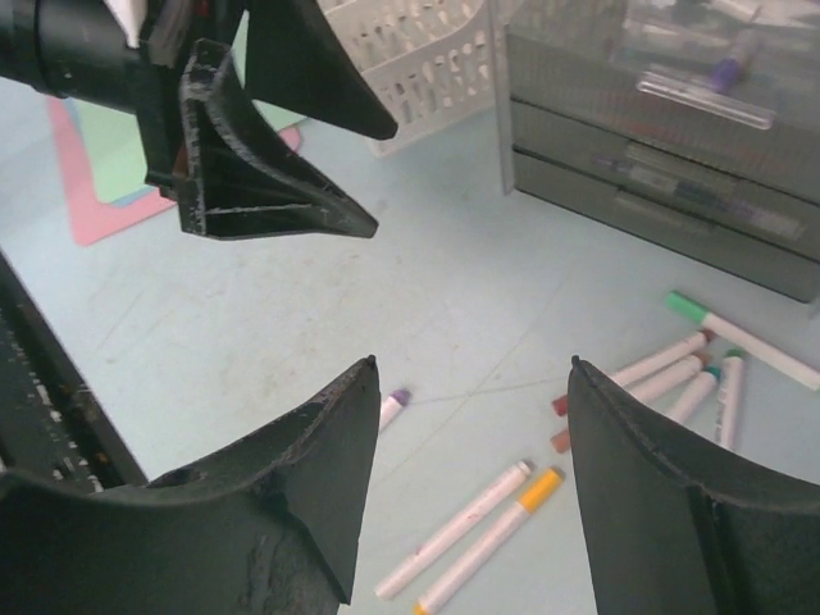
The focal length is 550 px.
Which direction, right or left, would you tug the yellow cap seen at [547, 483] to get it nearer the middle of the image?
left

Which way should I push the purple marker seen at [396, 400] to get it closer to the yellow cap seen at [547, 483]: right or left, from the camera's view?
right

